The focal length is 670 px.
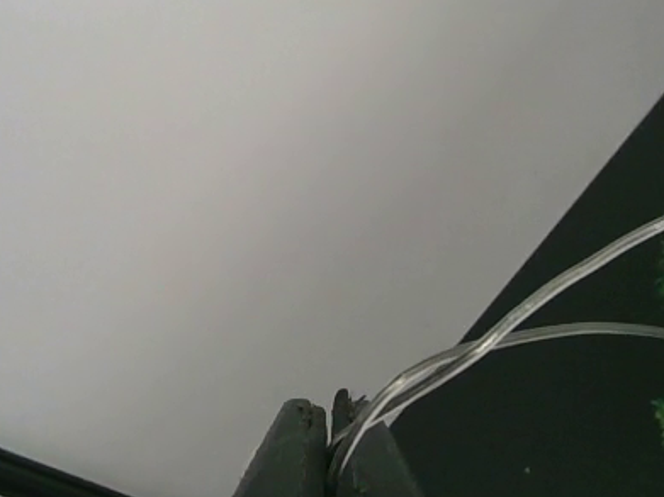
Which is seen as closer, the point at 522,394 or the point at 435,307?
the point at 522,394

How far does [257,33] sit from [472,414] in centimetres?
48.4

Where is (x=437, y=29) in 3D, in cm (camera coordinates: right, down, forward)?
(10.6, -22.2, 66.2)

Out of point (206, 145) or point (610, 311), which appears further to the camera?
point (610, 311)

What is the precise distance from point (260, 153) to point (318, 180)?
0.230 ft

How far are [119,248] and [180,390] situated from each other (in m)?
0.183

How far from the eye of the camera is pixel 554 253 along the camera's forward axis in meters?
0.808

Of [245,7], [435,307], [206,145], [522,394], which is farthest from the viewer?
[435,307]

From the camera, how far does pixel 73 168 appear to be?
0.587 metres

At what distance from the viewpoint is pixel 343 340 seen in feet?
2.563

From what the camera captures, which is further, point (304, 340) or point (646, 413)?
point (304, 340)

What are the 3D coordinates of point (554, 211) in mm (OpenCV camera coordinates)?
(274, -47, 822)

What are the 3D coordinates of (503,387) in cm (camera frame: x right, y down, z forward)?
(19.4, 15.6, 76.6)

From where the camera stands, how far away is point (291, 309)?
2.413 feet

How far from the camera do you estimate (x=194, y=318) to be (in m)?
0.695

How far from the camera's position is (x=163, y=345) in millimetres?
696

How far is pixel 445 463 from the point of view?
2.528ft

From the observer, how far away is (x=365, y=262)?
74.7 cm

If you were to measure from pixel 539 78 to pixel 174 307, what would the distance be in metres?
0.467

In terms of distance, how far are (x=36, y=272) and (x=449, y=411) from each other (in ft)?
1.585

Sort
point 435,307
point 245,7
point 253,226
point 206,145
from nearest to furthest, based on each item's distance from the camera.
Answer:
1. point 245,7
2. point 206,145
3. point 253,226
4. point 435,307

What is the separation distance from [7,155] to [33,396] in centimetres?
24.8

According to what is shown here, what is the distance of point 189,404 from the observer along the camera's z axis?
0.738 m
